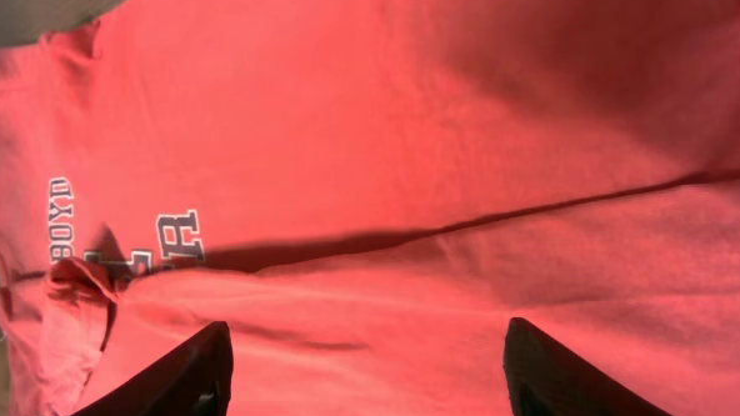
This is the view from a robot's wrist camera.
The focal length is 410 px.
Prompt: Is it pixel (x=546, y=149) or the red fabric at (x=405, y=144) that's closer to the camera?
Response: Pixel (x=546, y=149), it seems.

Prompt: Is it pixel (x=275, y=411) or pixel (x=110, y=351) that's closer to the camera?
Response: Pixel (x=275, y=411), it seems.

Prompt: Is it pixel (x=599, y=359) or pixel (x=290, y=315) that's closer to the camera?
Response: Pixel (x=599, y=359), it seems.

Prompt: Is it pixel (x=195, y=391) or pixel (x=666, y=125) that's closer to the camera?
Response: Pixel (x=195, y=391), it seems.

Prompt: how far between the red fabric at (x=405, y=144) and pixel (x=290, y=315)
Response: Estimated: 13.2 centimeters.

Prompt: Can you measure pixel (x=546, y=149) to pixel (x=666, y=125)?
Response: Roughly 4.3 centimeters.

